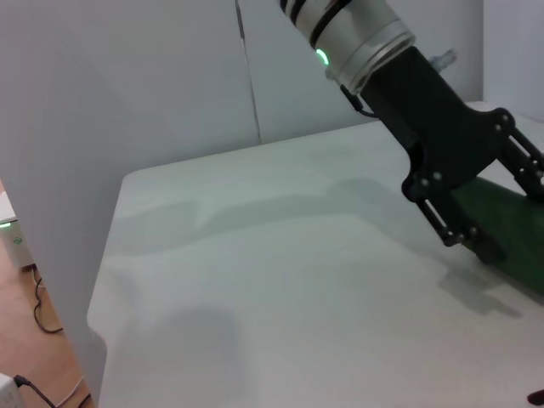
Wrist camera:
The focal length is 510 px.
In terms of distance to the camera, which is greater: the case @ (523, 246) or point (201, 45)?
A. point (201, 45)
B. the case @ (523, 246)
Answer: A
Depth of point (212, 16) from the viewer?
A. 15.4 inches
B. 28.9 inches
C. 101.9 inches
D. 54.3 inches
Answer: B
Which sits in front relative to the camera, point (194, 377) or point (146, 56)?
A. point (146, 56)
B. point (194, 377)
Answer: B
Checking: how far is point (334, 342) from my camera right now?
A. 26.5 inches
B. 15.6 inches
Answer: B
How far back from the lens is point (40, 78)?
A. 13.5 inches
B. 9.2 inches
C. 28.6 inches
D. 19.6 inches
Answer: C
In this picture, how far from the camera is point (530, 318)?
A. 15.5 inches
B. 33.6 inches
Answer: A
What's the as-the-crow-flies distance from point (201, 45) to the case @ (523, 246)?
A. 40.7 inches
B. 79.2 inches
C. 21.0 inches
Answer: C
